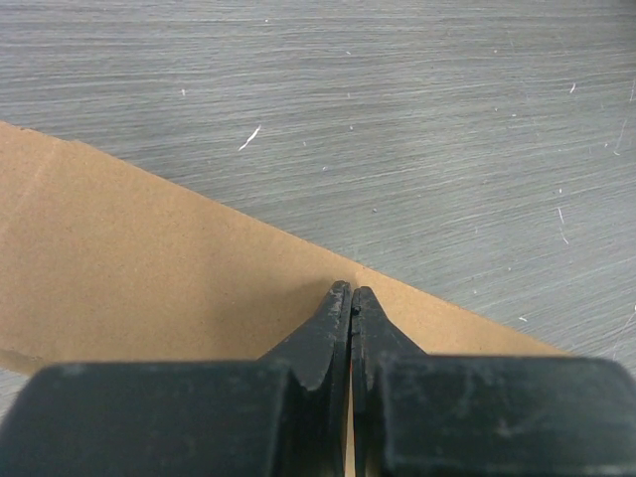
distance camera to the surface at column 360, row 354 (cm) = 9
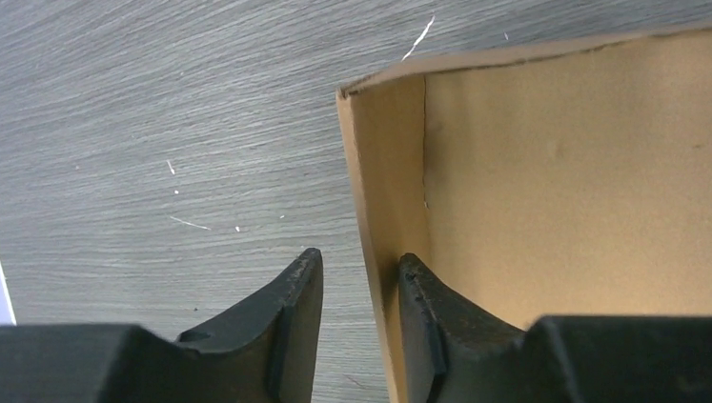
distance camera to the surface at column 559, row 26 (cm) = 18
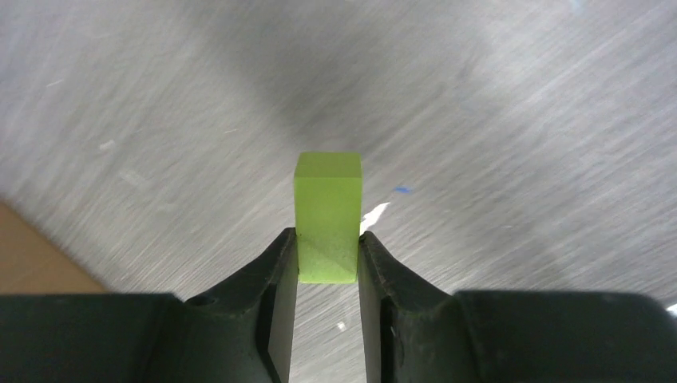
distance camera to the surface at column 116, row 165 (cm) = 22
